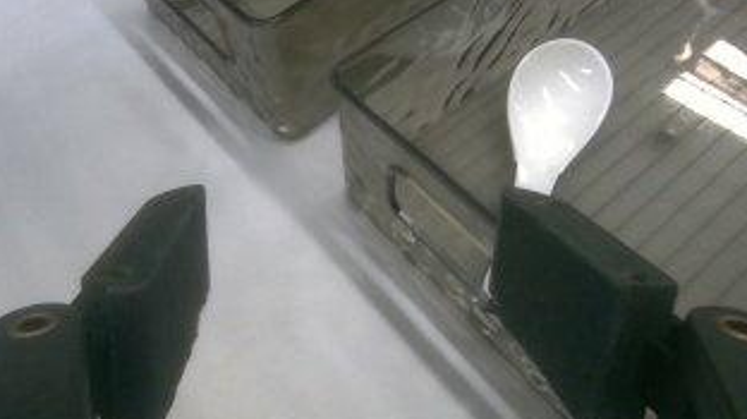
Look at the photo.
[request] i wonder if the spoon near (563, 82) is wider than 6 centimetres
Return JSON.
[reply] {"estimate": false}
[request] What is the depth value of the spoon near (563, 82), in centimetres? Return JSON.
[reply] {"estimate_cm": 23.1}
